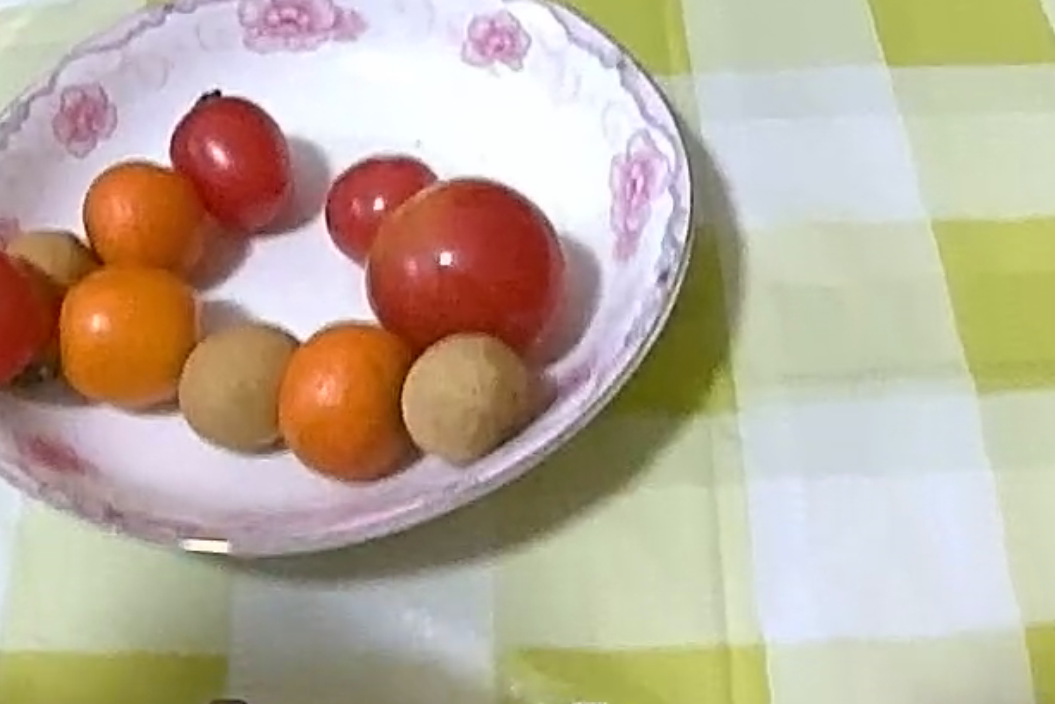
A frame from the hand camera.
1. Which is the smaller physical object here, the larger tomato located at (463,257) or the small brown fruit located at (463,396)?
The small brown fruit.
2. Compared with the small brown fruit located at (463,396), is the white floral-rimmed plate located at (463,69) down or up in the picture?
Up.
